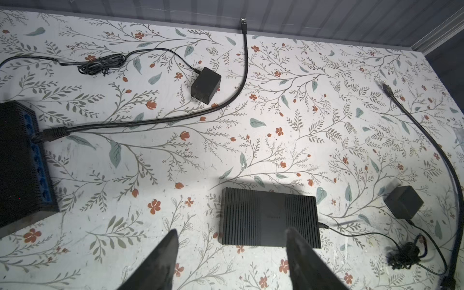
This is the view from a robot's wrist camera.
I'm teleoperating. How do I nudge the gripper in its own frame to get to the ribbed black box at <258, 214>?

Right 38mm / down 92mm / forward 97mm.

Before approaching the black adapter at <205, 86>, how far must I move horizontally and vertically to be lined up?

Left 42mm / up 47mm.

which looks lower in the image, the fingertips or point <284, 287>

Point <284, 287>.

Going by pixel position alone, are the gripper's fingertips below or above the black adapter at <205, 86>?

Below.

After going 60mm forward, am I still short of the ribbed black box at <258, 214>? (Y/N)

Y.

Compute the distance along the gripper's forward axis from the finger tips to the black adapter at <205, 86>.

About 226mm.

